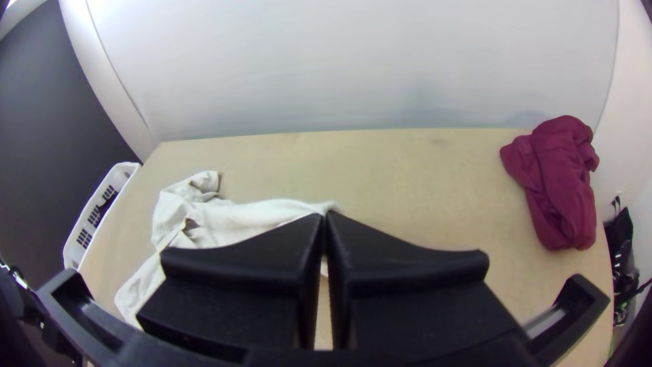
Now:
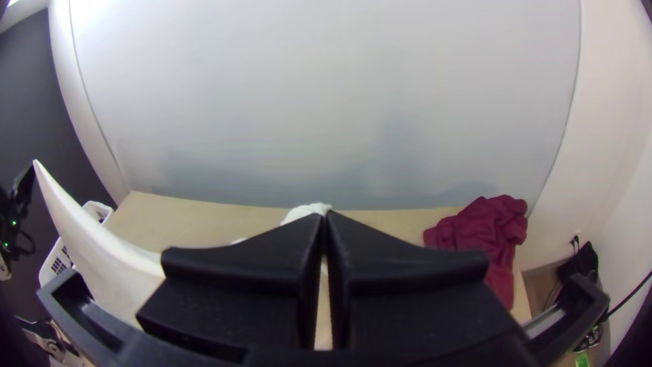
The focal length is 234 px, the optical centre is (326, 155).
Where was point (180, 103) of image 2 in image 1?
[210, 34]
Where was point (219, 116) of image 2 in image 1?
[256, 39]
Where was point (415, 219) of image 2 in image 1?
[487, 137]
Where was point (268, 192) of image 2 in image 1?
[313, 123]
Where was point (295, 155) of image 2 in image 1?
[345, 75]
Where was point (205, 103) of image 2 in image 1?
[239, 28]
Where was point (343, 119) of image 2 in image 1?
[399, 29]
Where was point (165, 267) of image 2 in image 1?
on the gripper
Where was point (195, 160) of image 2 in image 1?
[229, 97]
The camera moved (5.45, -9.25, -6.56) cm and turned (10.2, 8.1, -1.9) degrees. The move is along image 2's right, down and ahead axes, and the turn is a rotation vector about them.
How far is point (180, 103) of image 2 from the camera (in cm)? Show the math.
Match in image 1: (210, 34)
Lens distortion: too large to triangulate
Depth ≈ 57.8 cm
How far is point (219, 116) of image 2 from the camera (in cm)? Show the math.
Match in image 1: (256, 39)
Lens distortion: too large to triangulate
Depth ≈ 58.3 cm
